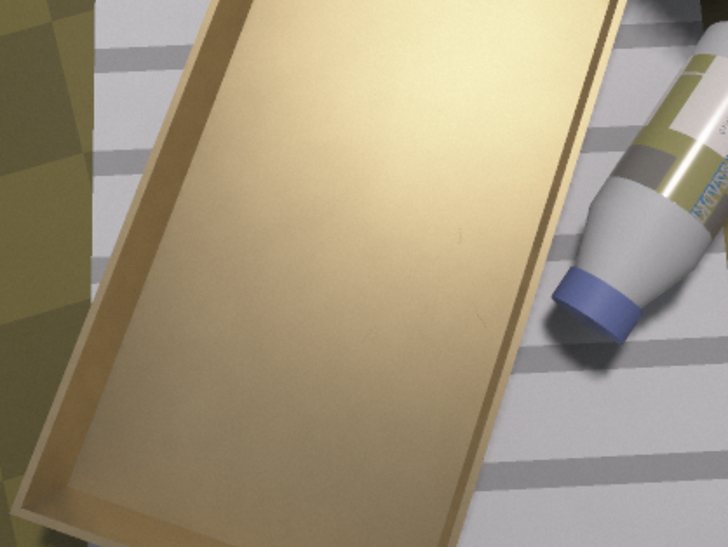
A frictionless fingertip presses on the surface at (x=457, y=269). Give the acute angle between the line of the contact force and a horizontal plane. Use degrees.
90

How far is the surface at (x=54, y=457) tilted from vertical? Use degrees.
0

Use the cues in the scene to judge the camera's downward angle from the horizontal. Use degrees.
84

